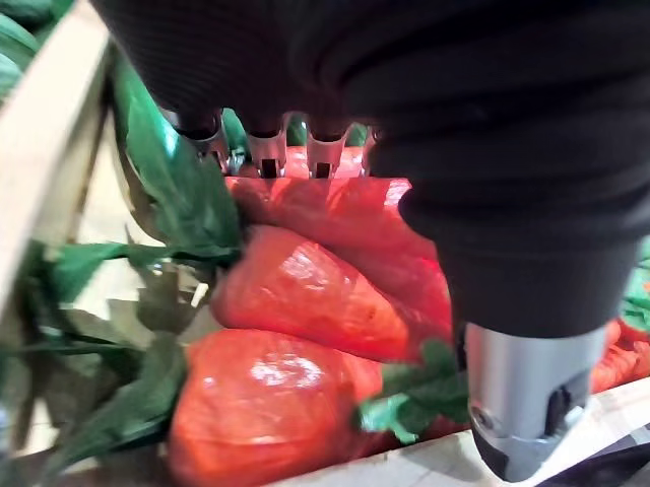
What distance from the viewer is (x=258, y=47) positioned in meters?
0.060

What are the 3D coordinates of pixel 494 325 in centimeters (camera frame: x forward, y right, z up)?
(6.0, 3.1, -1.4)

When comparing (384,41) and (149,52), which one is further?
(149,52)

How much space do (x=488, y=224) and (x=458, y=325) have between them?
6.5cm

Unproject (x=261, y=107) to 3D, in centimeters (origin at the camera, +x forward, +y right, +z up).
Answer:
(8.7, -2.1, 4.2)

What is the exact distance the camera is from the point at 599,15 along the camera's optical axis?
3.6 centimetres

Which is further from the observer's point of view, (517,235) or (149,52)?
(149,52)

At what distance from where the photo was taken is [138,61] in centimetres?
7.4

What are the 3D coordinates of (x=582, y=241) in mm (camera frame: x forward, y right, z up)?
(47, 38, 2)

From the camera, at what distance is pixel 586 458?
0.120 m

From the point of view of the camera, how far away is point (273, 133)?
0.122m

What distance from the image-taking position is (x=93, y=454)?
0.122 m

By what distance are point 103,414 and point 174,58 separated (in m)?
0.136

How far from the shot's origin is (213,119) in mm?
114

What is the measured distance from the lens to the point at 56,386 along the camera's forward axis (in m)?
0.149

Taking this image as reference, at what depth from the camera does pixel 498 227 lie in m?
0.049

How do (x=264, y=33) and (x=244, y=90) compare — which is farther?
(x=244, y=90)

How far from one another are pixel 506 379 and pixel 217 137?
0.128m

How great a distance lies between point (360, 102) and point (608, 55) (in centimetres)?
3.5

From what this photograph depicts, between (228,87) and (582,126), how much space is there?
0.246 feet

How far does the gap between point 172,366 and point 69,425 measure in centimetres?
6.7
